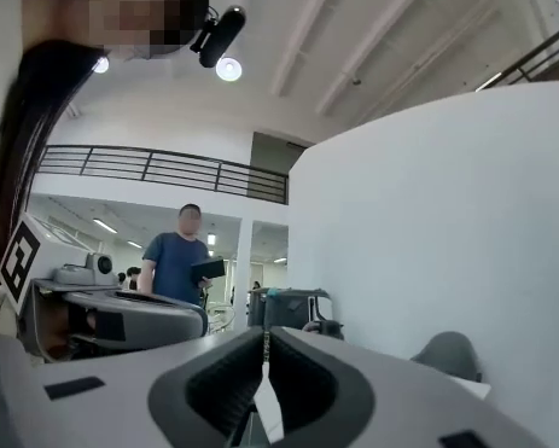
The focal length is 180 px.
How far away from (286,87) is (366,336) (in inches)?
209.03

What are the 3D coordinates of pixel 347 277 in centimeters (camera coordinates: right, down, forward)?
(71.6, 54.8, 182.6)

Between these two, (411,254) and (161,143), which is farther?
(161,143)

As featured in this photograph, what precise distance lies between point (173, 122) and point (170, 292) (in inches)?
155.36

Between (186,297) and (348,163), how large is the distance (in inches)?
86.96

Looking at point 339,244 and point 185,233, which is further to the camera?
point 339,244

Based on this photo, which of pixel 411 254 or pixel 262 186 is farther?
pixel 262 186

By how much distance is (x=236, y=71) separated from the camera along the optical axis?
2.985 m

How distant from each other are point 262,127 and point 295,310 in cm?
411.5

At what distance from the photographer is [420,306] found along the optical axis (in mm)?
1063

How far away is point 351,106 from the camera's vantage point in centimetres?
444.1

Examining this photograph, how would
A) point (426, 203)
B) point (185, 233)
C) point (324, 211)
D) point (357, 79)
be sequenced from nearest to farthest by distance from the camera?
point (426, 203), point (185, 233), point (324, 211), point (357, 79)

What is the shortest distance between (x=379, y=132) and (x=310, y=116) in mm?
3679

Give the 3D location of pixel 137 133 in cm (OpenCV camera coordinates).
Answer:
(-302.2, -203.7, 311.2)

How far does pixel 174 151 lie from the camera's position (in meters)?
3.296

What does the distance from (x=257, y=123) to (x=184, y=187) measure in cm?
243.9

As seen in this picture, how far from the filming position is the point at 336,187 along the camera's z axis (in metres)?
2.276

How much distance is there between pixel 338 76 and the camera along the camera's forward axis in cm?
375.4

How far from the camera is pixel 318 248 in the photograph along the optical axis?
2424 millimetres

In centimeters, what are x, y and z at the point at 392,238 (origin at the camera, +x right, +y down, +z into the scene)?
(95.8, 10.9, 142.4)

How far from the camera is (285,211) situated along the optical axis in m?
3.583

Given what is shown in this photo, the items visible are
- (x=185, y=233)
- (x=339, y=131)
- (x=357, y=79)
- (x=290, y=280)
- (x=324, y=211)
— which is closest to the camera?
(x=185, y=233)

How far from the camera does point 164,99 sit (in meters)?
3.497
